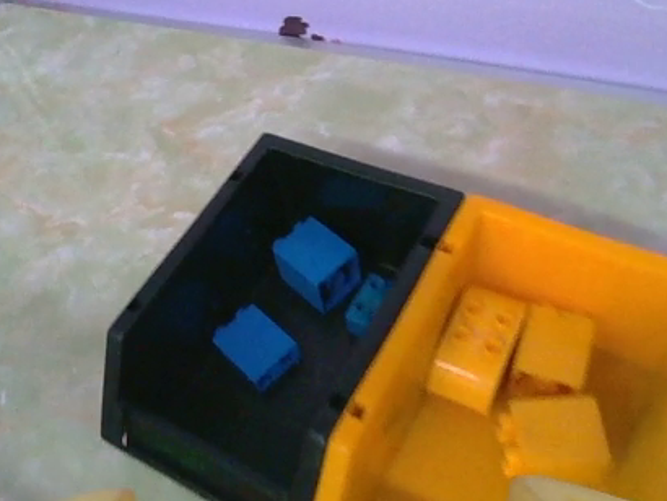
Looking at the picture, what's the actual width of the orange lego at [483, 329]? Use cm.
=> 3.2 centimetres.
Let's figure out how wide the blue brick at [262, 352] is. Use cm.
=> 4.2 centimetres.
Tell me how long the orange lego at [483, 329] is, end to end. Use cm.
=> 5.8 centimetres.
